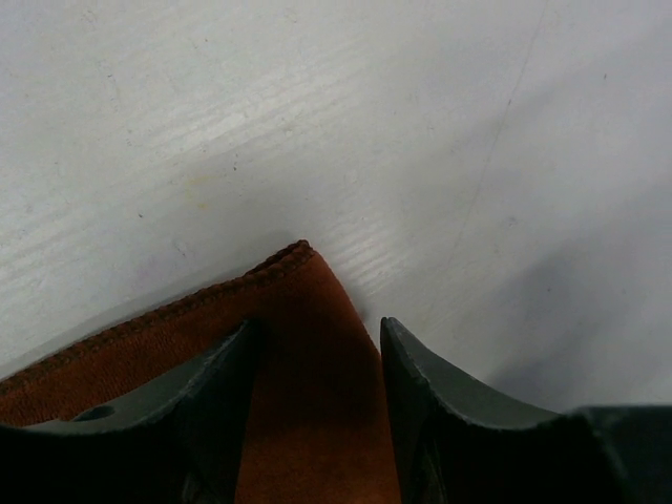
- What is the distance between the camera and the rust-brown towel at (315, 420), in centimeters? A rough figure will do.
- Around 16 cm.
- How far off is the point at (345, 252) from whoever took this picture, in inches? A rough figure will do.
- Estimated at 6 in.
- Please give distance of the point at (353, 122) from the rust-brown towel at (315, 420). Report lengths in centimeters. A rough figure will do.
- That's roughly 12 cm.
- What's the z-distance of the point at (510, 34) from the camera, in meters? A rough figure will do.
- Depth: 0.16 m.
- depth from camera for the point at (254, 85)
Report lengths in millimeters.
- Estimated at 140 mm.
